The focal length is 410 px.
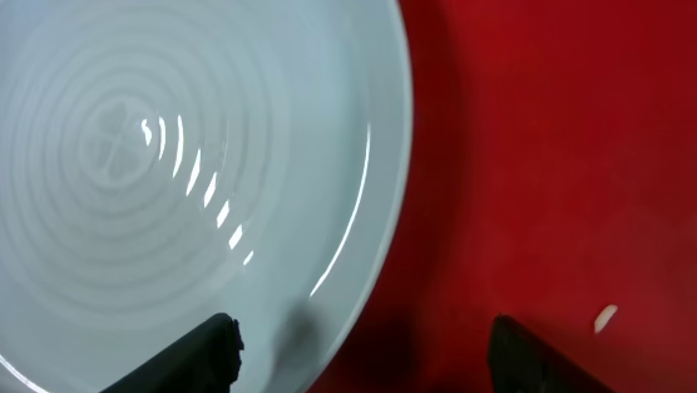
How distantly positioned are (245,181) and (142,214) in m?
0.036

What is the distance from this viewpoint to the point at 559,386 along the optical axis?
0.063 m

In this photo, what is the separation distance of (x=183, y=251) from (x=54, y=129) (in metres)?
0.066

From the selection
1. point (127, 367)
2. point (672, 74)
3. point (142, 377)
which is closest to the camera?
point (142, 377)

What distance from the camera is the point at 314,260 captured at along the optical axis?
11.2 centimetres

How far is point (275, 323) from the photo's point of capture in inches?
4.47

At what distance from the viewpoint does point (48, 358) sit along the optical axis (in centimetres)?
13.2

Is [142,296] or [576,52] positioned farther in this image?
[142,296]

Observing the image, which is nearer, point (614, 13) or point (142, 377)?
point (142, 377)

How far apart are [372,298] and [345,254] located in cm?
1.4

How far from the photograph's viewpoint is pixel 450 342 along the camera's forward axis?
0.340ft

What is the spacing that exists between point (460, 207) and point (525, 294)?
0.027m

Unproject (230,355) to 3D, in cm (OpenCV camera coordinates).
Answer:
(-2.6, 3.6, 9.3)

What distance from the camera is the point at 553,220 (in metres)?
0.100

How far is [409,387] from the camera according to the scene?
10.5 cm

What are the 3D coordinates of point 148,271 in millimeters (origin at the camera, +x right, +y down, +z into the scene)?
(-61, 23, 126)

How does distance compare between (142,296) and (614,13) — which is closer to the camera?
(614,13)

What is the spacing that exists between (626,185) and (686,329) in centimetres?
3.5

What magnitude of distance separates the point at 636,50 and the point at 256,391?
0.439 feet

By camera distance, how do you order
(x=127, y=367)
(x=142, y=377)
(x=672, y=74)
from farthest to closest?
(x=127, y=367), (x=672, y=74), (x=142, y=377)

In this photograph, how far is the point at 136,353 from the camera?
0.125 metres

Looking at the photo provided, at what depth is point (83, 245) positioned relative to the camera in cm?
13.4

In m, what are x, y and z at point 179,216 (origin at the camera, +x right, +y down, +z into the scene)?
(-0.051, 0.006, 0.125)
